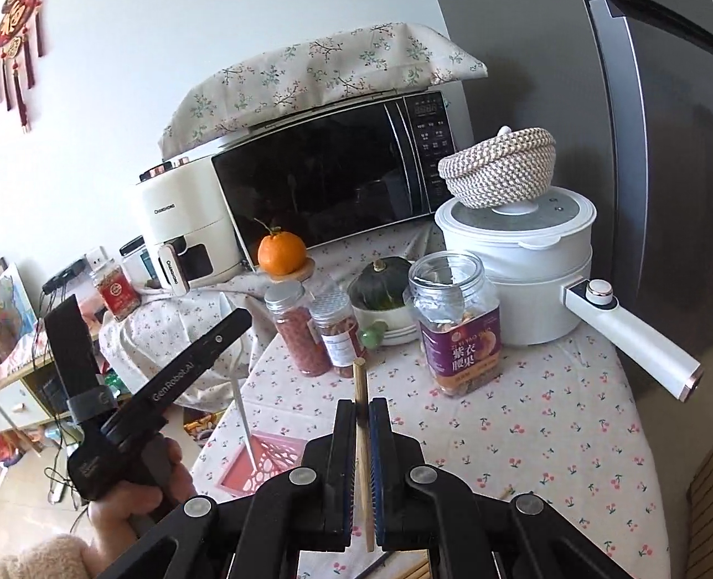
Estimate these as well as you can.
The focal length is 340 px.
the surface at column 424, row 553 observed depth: 24.5 cm
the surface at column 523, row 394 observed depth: 37.8 cm
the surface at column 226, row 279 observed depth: 73.6 cm
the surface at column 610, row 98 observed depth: 33.8 cm
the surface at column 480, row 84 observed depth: 69.8 cm
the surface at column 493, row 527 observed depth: 5.8 cm
